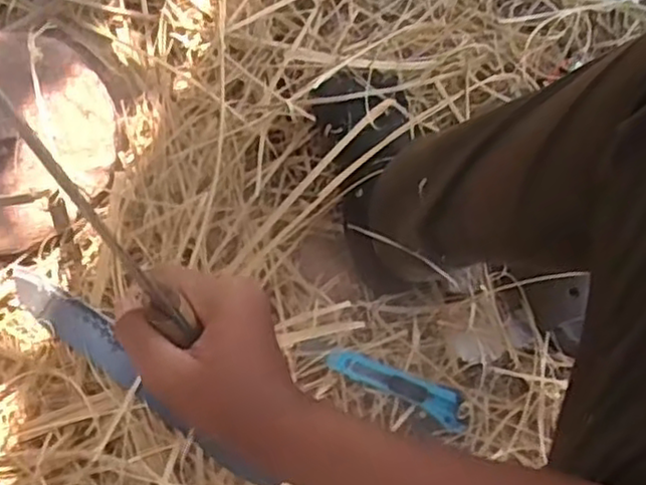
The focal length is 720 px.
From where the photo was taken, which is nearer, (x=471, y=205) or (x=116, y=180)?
(x=471, y=205)

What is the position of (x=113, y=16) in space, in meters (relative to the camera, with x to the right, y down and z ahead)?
(-0.217, -0.233, 0.738)

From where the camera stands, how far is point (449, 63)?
2.411 feet

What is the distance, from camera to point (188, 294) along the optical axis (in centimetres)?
40.1

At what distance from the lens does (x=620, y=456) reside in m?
0.353

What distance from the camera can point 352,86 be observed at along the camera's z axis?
71.8 cm

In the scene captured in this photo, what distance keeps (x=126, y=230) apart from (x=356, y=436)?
38.7cm

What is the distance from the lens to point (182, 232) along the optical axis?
69.6 cm

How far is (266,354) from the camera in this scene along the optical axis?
1.330 feet

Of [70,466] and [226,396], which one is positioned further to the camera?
[70,466]

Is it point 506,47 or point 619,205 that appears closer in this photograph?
point 619,205

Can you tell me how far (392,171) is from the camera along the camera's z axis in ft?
2.025

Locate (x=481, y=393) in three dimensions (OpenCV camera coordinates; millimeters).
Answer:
(150, 143, 695)

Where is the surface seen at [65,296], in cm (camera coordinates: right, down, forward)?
(-23.2, 4.9, 64.0)

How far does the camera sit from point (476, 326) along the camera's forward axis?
70.2cm

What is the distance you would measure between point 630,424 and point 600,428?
0.019 meters

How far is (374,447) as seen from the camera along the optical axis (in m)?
0.374

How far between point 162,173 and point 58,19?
0.194 m

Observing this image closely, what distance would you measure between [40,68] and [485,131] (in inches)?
15.83

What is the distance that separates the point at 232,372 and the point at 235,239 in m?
0.344

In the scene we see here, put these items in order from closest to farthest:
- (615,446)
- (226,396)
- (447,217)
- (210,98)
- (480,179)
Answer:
(615,446) → (226,396) → (480,179) → (447,217) → (210,98)

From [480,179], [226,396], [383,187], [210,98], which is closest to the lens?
[226,396]

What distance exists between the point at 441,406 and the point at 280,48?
0.394m
